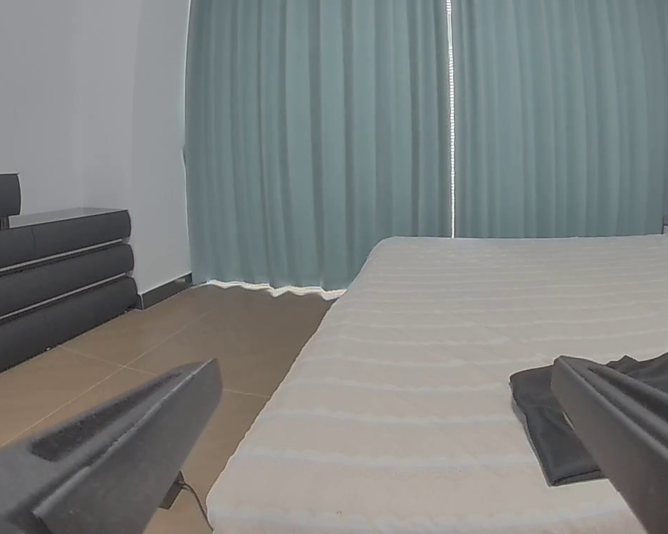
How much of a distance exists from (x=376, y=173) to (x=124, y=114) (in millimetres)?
1425

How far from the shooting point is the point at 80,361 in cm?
140.2

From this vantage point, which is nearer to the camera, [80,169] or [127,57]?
[127,57]

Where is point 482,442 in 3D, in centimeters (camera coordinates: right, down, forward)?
(16.9, 21.7, 41.0)

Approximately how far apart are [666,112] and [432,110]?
142.7 cm

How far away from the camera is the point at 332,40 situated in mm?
1833

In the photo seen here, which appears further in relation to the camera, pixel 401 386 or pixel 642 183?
pixel 642 183

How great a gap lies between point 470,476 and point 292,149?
196.4 centimetres

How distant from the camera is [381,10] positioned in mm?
1714

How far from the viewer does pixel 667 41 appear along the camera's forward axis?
4.328 ft

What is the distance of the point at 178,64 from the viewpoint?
1.989 meters

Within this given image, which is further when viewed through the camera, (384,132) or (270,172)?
(270,172)

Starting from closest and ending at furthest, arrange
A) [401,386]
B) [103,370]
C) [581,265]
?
[401,386] → [581,265] → [103,370]

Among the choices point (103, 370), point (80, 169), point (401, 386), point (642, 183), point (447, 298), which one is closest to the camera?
point (401, 386)

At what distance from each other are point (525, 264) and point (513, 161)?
0.892m

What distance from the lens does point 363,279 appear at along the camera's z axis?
110.4 cm

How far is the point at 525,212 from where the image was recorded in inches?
72.24

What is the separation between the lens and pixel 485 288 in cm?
94.7

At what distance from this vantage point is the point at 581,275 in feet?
3.176

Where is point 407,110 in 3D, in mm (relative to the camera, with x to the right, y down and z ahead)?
(390, -845, 1843)

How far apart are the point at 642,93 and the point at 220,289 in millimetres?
2839

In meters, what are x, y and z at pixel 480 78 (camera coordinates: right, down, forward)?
(0.775, -0.994, 1.685)

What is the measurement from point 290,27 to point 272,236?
1.262 metres
